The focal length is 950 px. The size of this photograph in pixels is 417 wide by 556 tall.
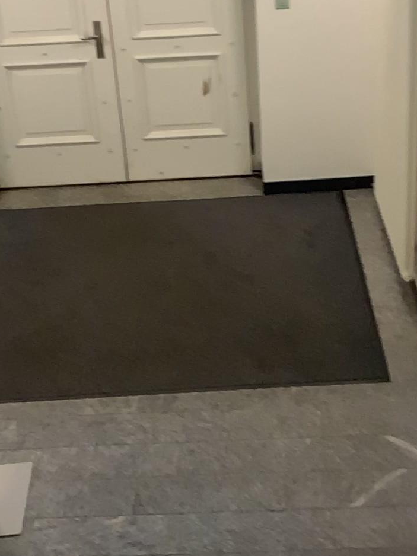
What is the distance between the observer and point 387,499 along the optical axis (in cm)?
381

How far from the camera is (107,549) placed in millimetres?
3700

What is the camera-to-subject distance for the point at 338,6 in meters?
4.53

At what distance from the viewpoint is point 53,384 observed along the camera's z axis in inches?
179

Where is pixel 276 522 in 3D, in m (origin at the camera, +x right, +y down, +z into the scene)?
(0.26, 0.92, 3.76)

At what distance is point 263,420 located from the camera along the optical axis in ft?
13.9

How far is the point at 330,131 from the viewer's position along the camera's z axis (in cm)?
492

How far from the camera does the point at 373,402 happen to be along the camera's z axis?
4300 millimetres

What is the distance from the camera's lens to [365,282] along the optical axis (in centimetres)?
499

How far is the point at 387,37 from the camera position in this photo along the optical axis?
172 inches

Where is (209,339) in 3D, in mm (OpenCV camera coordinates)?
(7, 302, 4741)
